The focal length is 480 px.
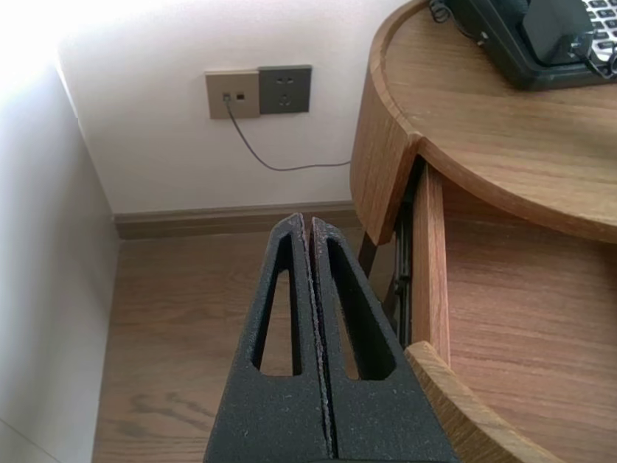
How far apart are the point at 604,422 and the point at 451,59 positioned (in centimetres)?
34.5

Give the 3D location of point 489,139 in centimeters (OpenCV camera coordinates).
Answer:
(15.1, -7.6, 41.9)

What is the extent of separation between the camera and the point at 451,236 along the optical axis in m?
0.470

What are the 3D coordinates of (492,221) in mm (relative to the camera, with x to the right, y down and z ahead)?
(178, -9, 481)

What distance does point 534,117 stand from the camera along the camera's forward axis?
44.0 cm

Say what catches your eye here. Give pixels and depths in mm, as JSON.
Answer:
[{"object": "open drawer", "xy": [429, 271], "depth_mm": 372}]

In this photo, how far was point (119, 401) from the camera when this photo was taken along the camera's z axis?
79.2 cm

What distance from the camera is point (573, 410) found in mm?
375

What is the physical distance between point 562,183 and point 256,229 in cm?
71.9

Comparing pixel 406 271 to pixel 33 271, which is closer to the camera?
pixel 406 271

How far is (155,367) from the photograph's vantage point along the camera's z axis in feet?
2.752

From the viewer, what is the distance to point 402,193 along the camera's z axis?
45.4cm

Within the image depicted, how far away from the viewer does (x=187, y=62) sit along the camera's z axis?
0.739 meters

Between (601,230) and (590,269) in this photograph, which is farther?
(590,269)

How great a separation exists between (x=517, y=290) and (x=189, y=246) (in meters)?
0.718

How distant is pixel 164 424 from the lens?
77.7cm

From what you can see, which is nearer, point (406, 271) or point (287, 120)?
point (406, 271)

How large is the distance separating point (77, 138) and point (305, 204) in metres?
0.463
